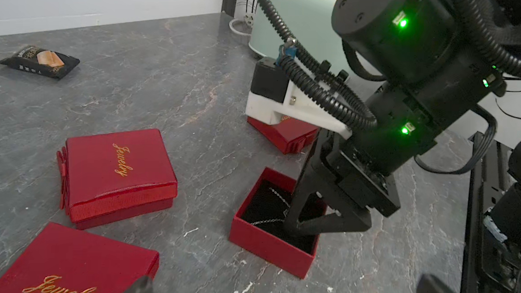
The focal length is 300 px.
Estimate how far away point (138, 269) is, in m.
0.22
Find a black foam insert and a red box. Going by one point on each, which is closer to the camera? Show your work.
Black foam insert: at (271, 199), depth ≈ 32.1 cm
Red box: at (119, 181), depth ≈ 27.0 cm
Comparison: 27.0 < 32.1
Closer to the camera: red box
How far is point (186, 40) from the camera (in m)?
0.64
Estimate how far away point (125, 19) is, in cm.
66.6
